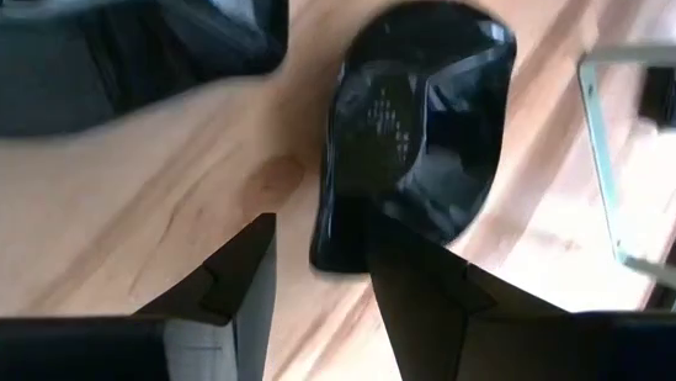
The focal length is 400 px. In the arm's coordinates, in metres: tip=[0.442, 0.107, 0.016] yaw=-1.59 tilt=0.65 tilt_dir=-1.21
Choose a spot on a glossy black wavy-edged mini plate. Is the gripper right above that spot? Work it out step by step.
Glossy black wavy-edged mini plate: at (411, 153)
Going straight down, the gripper lands at: (320, 225)
Offset right in the picture ~ 0.028 m
Offset up in the picture ~ 0.019 m
Picture right, in the arm's axes = (cos(yaw), sin(yaw)) = (cos(-1.59), sin(-1.59)) = (-0.019, -1.000)
Picture up, in the arm's axes = (-sin(yaw), cos(yaw)) = (1.000, -0.019)
Move = offset right * picture right + offset up * picture up = 0.028 * (-0.019, -1.000) + 0.019 * (1.000, -0.019) = (0.018, -0.028) m
Goal = tip + move = (0.442, 0.107) + (0.018, -0.028) = (0.460, 0.079) m
Distance to move = sqrt(0.018**2 + (-0.028)**2) = 0.033 m
Lined up (within 0.02 m)? 0.033 >= 0.02, so no
